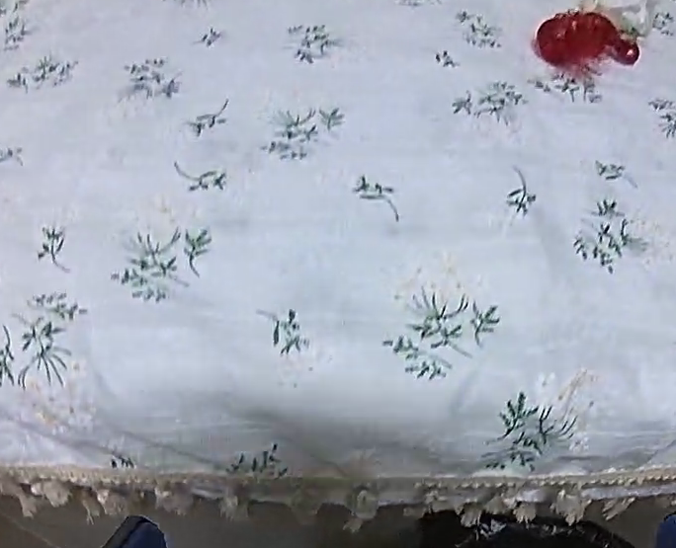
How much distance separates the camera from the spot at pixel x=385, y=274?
24.4 cm.
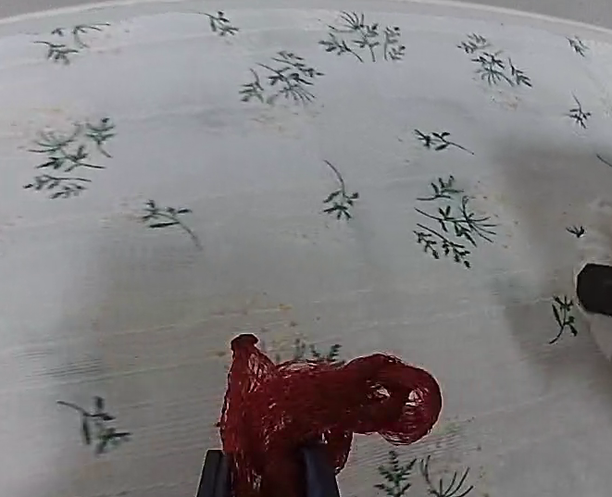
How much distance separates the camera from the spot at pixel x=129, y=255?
19.5 cm.
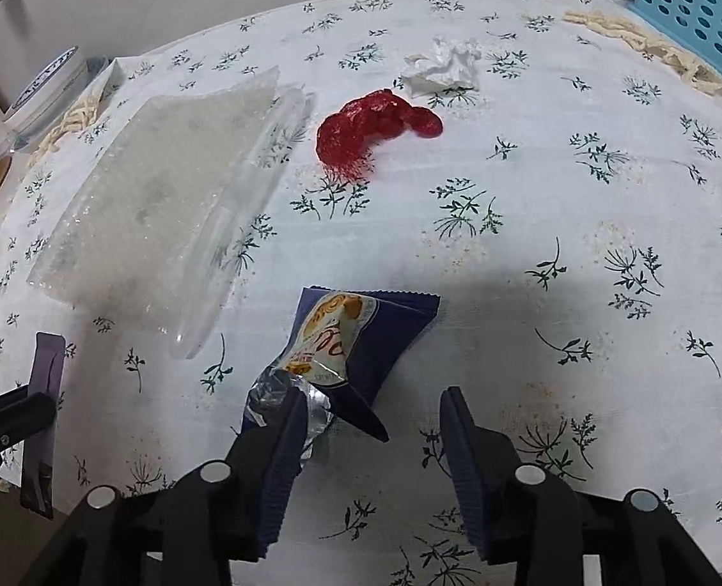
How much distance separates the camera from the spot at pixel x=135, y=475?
17.6 cm.
